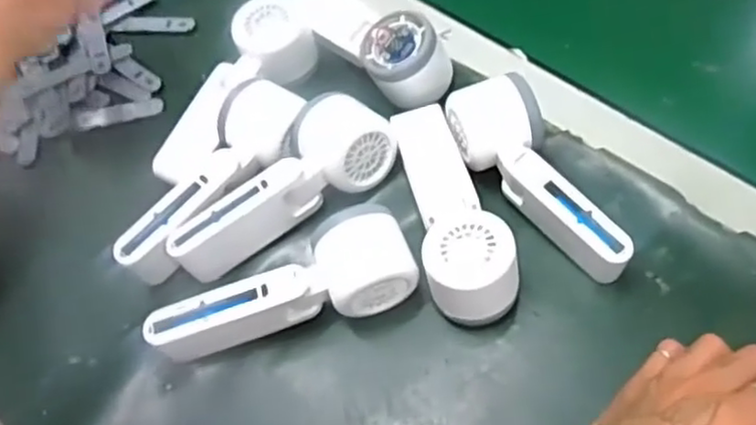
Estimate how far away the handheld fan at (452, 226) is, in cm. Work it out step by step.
Edge pixels: (436, 105), (484, 326)
True size ≈ 15.5 cm
Size in the image = √((484 - 436)² + (326 - 105)²) = 226 px
Focal length ≈ 700 px
Depth = focal length · true size / size in the image = 700 · 15.5 / 226 = 48.0 cm
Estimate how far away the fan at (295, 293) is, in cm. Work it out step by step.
Edge pixels: (167, 358), (405, 238)
True size ≈ 17.2 cm
Size in the image = √((405 - 167)² + (358 - 238)²) = 267 px
Depth = focal length · true size / size in the image = 700 · 17.2 / 267 = 45.1 cm
